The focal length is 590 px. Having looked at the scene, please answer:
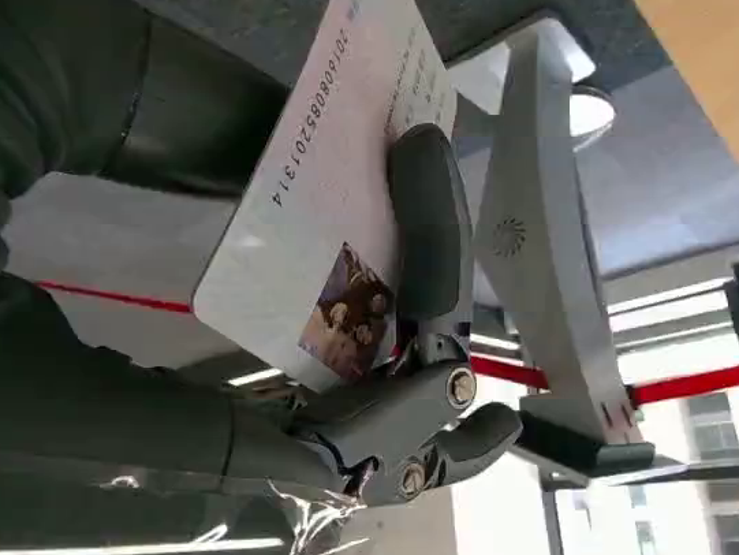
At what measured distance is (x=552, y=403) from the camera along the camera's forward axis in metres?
1.119

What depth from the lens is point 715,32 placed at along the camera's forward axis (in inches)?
14.64

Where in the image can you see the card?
[317, 201]

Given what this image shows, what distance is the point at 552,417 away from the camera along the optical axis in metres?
1.119

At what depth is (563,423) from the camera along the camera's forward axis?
1101mm

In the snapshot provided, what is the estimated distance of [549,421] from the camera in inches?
44.19

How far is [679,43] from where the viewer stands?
14.88 inches

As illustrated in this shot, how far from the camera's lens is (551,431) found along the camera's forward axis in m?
1.107
